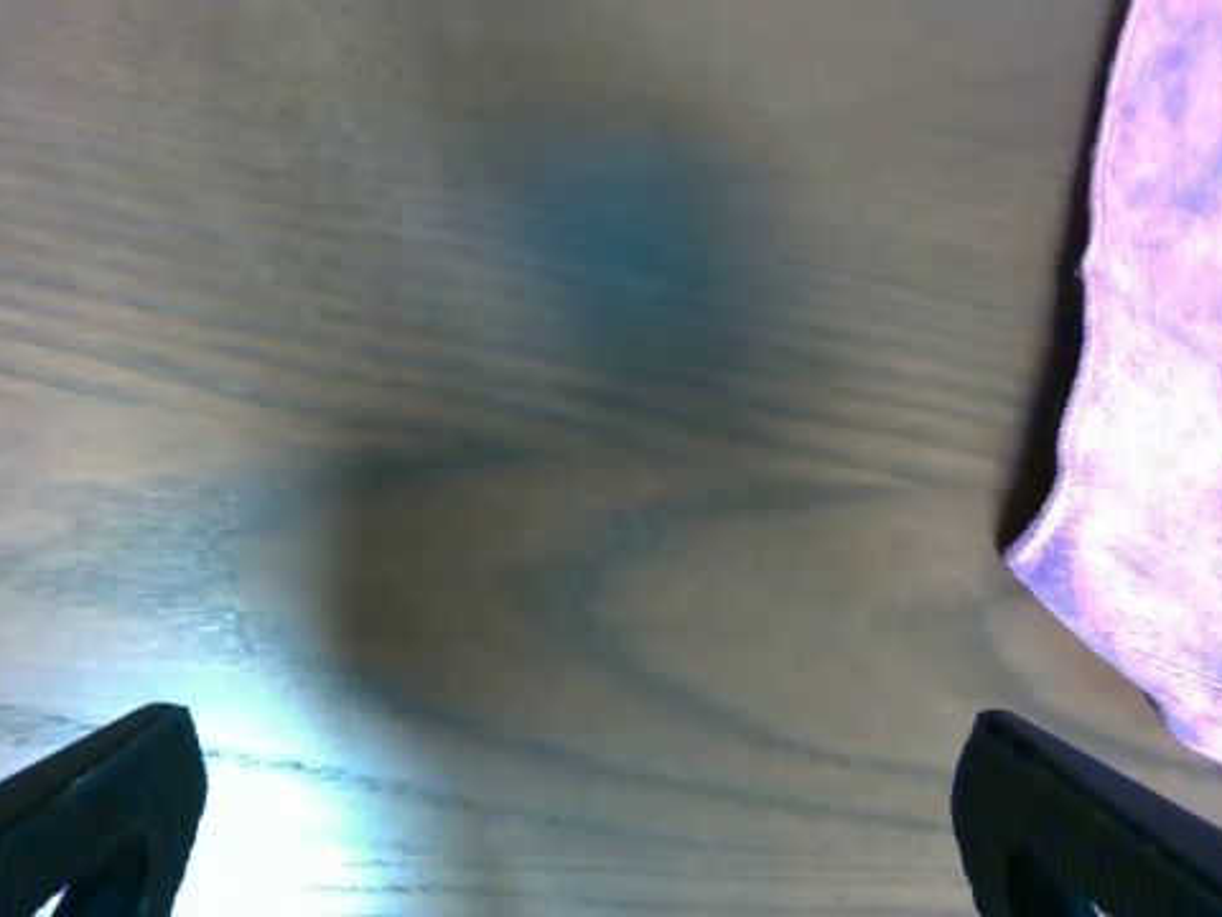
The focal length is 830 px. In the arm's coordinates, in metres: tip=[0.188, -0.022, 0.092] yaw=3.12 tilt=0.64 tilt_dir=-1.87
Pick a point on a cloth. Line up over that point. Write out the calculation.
Cloth: at (1195, 551)
Where the gripper would land: (475, 663)
Gap right in the picture ≈ 0.207 m
Gap up in the picture ≈ 0.030 m
Picture right, in the arm's axes = (cos(yaw), sin(yaw)) = (cos(3.12), sin(3.12)) = (-1.000, 0.022)
Picture up, in the arm's axes = (-sin(yaw), cos(yaw)) = (-0.022, -1.000)
Move = gap right × picture right + gap up × picture up = 0.207 × (-1.000, 0.022) + 0.030 × (-0.022, -1.000) = (-0.208, -0.025) m
New position = tip + move = (0.188, -0.022) + (-0.208, -0.025) = (-0.020, -0.047) m
Length of the move = √((-0.208)² + (-0.025)²) = 0.209 m
Lined up already (within 0.02 m)? 0.209 ≥ 0.02, so no
